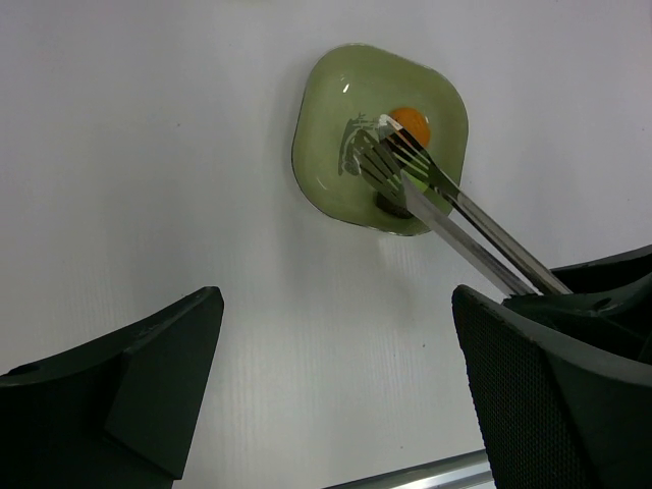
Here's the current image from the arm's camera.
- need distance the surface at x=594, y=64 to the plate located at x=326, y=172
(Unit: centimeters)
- 32.9 cm
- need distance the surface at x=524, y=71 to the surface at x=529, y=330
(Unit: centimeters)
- 38.3 cm
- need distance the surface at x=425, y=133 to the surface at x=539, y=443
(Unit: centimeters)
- 30.0 cm
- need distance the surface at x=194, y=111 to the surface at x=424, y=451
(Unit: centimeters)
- 34.4 cm
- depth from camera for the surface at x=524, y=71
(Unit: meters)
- 0.395 m
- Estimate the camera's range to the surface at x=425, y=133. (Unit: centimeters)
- 34.8 cm
